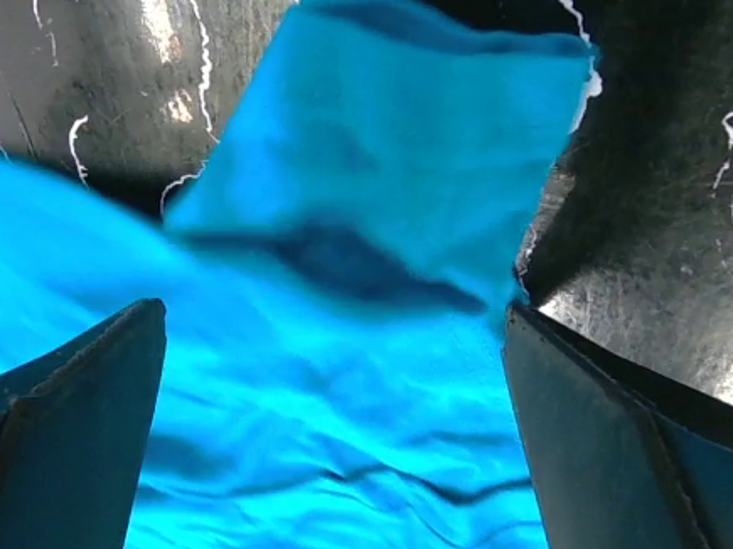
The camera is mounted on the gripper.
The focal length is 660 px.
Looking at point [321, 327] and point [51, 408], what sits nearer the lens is point [51, 408].
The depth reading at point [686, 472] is 3.0 in.
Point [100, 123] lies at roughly 6.1 in from the camera.
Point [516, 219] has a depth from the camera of 5.3 in.
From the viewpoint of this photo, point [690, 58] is 4.1 in away.
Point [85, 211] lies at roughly 6.9 in from the camera.
